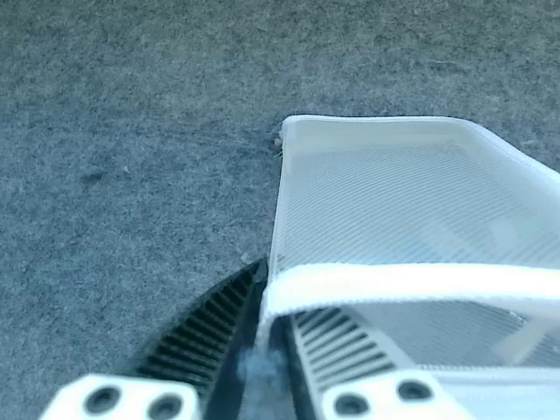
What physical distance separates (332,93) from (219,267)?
0.504 feet

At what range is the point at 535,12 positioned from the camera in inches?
11.26

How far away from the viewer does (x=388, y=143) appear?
265 millimetres

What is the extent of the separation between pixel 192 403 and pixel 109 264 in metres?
0.25

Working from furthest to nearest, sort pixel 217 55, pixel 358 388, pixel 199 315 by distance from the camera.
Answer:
pixel 217 55 > pixel 199 315 > pixel 358 388

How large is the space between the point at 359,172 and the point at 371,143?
0.03 meters

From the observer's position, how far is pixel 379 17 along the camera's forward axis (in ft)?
0.99

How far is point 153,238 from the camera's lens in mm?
295

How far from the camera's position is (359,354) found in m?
0.09

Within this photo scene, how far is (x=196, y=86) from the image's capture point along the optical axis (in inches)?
12.39

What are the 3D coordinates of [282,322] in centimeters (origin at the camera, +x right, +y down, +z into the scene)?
(0.1, 3.1, 11.1)

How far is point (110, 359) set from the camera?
0.926 feet

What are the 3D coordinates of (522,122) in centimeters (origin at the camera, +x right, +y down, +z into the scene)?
(16.7, -6.1, 27.1)

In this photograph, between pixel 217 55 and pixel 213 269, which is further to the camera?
pixel 217 55

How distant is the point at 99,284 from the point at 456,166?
264mm

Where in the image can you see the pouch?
[394,201]

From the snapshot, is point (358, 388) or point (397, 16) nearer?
point (358, 388)

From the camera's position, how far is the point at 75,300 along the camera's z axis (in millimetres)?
295
